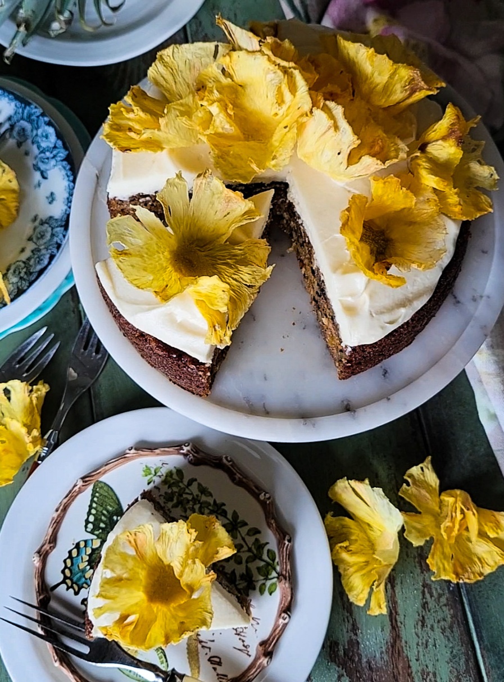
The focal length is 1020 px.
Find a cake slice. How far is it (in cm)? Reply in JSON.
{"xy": [157, 520], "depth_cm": 61.3}
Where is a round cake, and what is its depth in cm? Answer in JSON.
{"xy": [295, 178], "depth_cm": 60.2}
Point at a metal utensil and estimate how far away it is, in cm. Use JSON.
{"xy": [75, 383], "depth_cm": 65.9}
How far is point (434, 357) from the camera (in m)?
0.621
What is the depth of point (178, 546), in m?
0.576
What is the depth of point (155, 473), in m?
0.641
